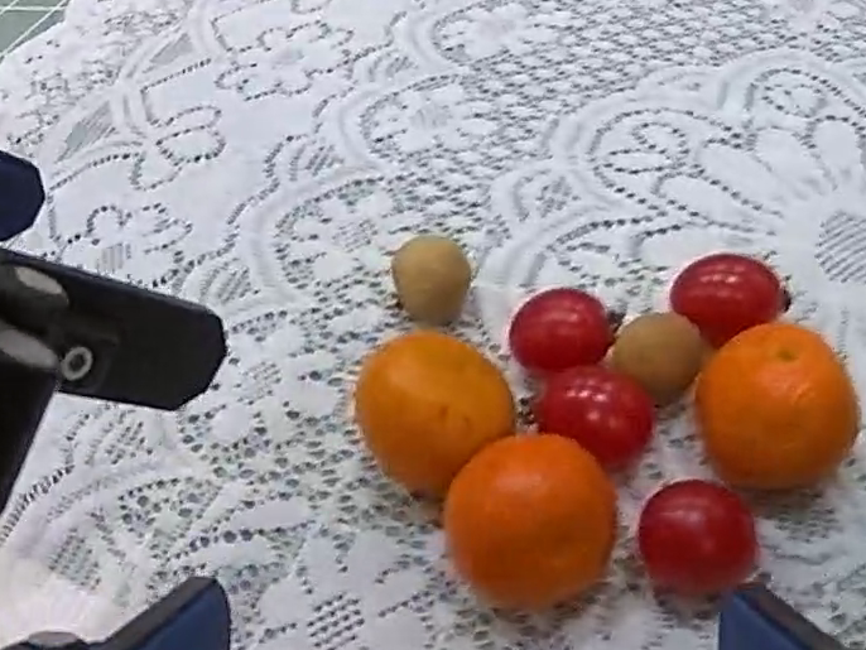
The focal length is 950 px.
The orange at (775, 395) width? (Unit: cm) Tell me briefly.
Width-wise, the orange at (775, 395) comes in at 4.3 cm.
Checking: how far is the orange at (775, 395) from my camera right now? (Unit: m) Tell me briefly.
The range from the camera to the orange at (775, 395) is 0.237 m.
